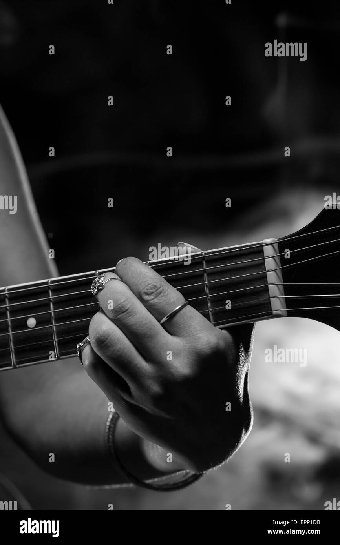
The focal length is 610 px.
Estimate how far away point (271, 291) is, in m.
0.293
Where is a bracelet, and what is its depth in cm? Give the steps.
Pixel: (131, 478)
Opposite edges: (105, 436), (183, 487)
Size in pixels = √((183 - 105)² + (487 - 436)²) = 93 px
True size ≈ 5.6 cm
Distance = focal length × true size / size in pixels = 610 × 5.6 / 93 = 36.7 cm
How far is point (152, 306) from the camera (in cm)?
28.6
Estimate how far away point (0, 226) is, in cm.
47.2
